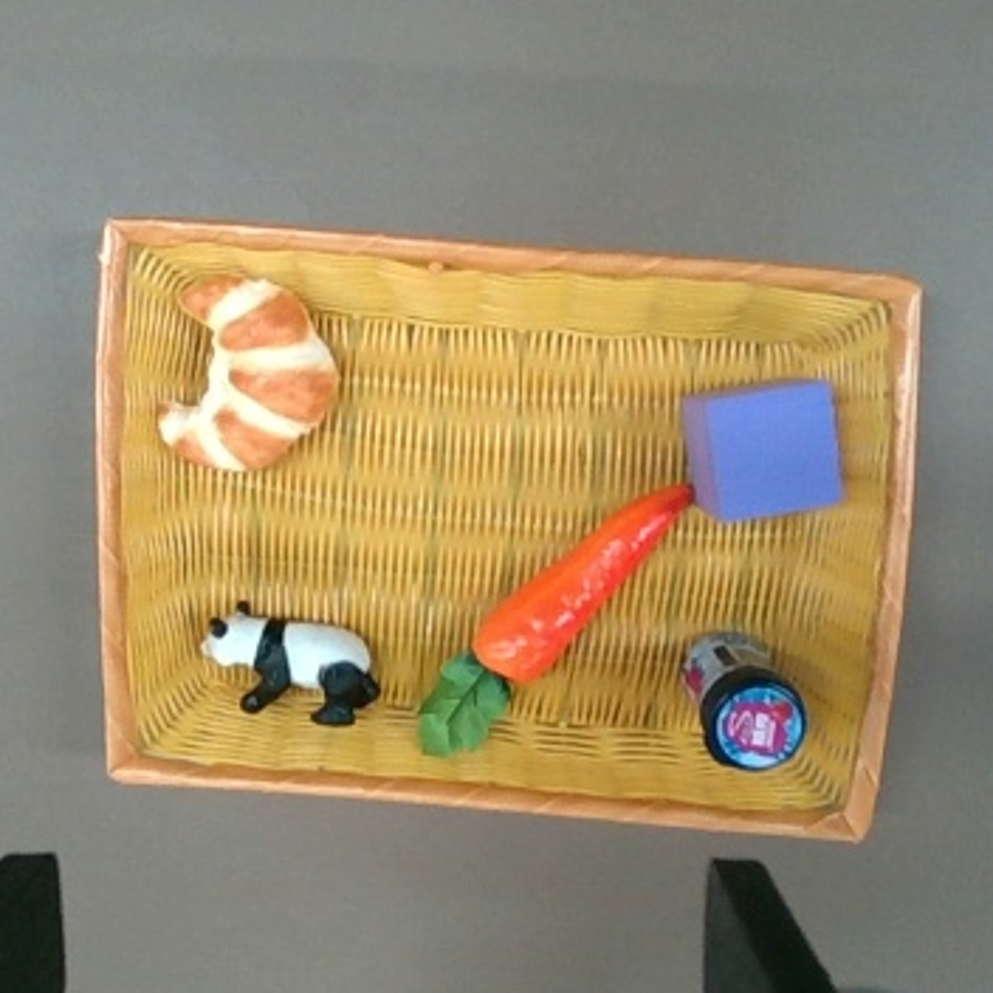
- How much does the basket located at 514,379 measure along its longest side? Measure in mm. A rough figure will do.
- Roughly 394 mm at its longest.
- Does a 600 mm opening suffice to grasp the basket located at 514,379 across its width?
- yes
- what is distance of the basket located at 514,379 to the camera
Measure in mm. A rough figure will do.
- Somewhere near 586 mm.
